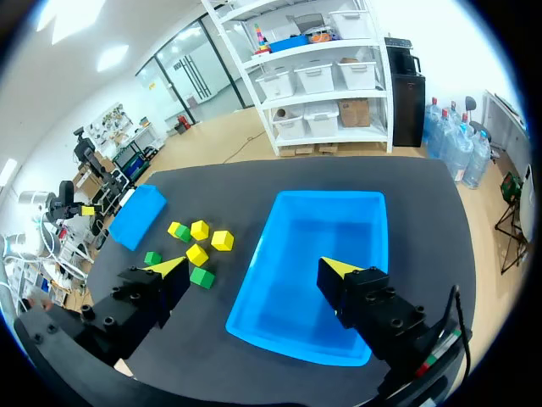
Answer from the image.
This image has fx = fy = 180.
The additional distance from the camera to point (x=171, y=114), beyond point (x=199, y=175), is 125.3 inches.
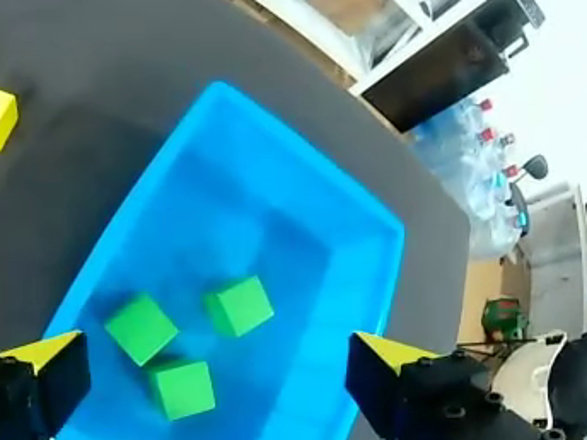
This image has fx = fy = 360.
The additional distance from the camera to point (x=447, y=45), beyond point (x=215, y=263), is 39.0 inches.
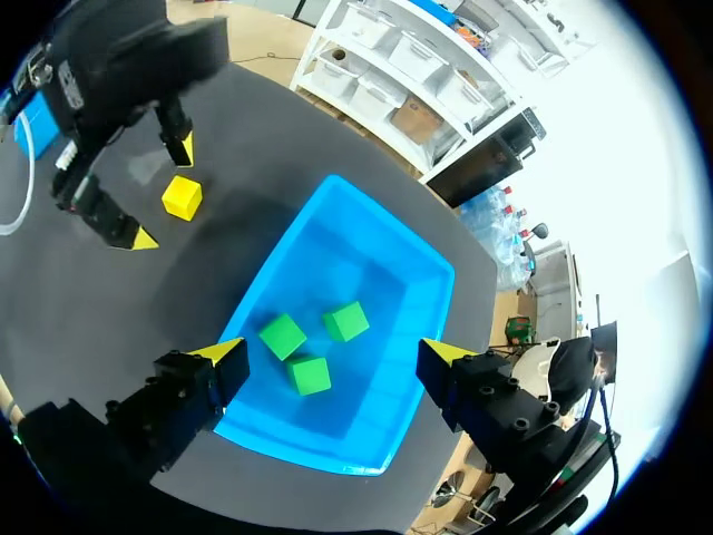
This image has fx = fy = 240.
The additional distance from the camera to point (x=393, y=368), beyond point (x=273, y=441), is 3.7 inches.
